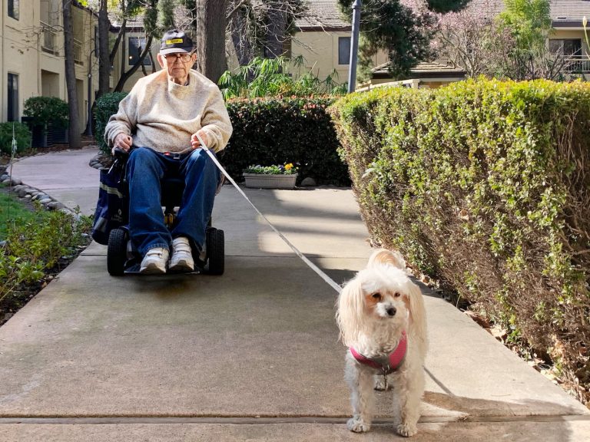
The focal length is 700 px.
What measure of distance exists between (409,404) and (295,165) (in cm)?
971

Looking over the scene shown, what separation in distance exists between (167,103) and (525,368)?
3324 millimetres

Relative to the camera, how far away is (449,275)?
4.71m

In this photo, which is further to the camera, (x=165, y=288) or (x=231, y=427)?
(x=165, y=288)

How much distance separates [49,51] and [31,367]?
85.4ft

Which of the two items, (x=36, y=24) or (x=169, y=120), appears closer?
(x=169, y=120)

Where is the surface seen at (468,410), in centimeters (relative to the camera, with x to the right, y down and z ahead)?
(76, 83, 307)

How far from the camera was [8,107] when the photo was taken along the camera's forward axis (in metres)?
21.9

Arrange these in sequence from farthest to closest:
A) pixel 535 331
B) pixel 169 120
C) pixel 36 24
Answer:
1. pixel 36 24
2. pixel 169 120
3. pixel 535 331

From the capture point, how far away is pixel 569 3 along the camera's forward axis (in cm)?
4047

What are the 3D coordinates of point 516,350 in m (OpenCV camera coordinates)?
(1.24, 0.72, 3.95)

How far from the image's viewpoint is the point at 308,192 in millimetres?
11266

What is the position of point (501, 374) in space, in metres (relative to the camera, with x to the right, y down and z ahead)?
(1.03, 0.76, 3.50)

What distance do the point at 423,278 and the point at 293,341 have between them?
188 cm

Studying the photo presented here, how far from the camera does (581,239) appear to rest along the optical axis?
3.10m

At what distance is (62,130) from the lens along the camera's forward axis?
1049 inches

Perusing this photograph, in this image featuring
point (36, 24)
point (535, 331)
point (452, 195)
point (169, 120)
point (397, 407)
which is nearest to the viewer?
point (397, 407)

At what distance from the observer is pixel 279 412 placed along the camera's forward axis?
3.01 m

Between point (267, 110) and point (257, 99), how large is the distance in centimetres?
42

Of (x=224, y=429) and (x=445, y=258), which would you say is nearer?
(x=224, y=429)

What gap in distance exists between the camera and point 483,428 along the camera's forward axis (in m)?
2.92

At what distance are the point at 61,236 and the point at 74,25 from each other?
28798mm

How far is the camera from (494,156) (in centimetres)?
360
